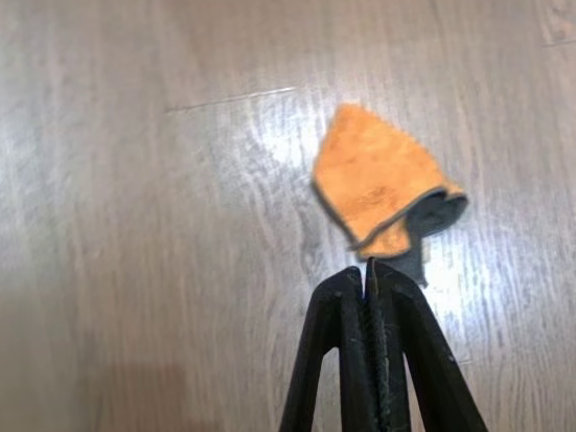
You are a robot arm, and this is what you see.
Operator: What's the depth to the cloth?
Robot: Depth: 645 millimetres.
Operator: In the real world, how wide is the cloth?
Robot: Close to 149 millimetres.
